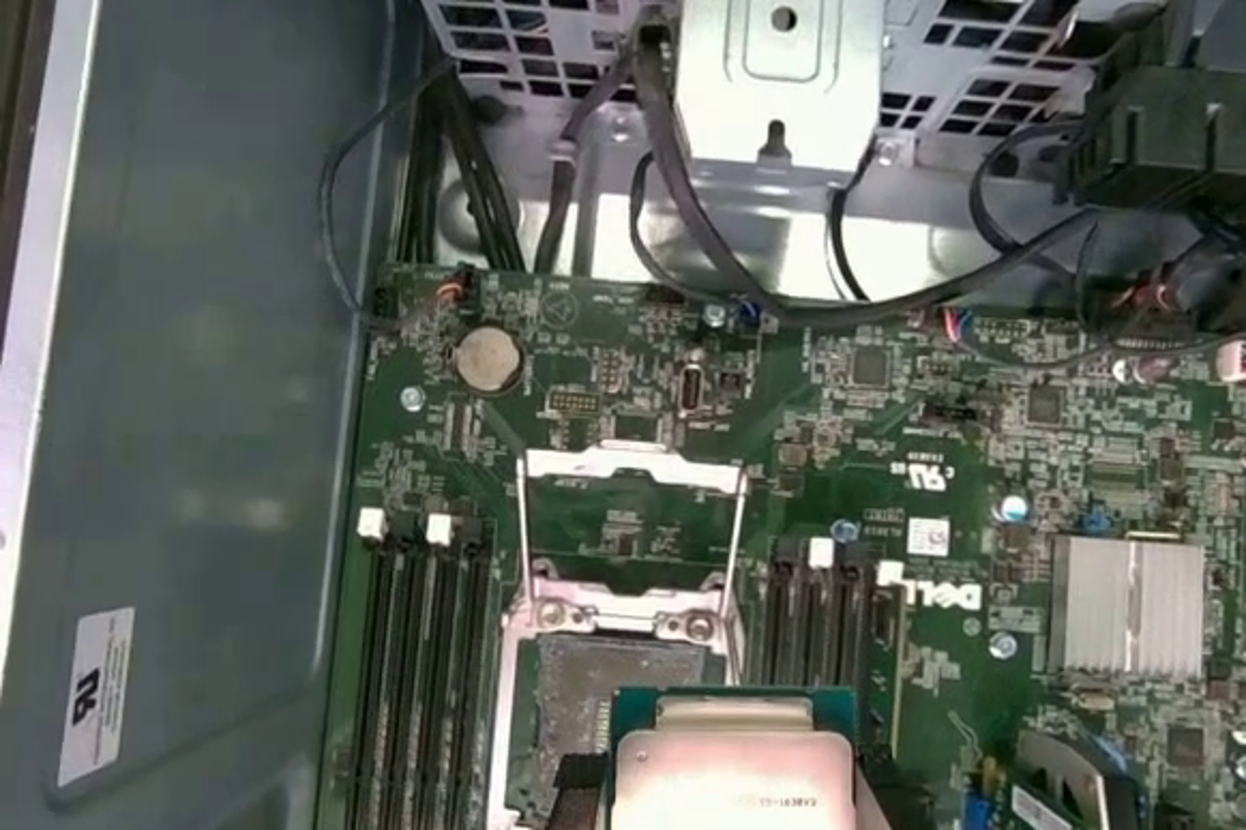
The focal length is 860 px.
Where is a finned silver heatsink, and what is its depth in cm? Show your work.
Position in the image: (1126, 595)
Edge pixels: (1053, 603), (1203, 612)
Apparent span = sqrt((1203 - 1053)^2 + (612 - 603)^2) = 150 px
Actual span: about 4.5 cm
Distance = focal length * actual span / apparent span = 860 * 4.5 / 150 = 25.8 cm
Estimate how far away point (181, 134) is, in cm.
16.5
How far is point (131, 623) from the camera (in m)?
0.166
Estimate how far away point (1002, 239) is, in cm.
26.7
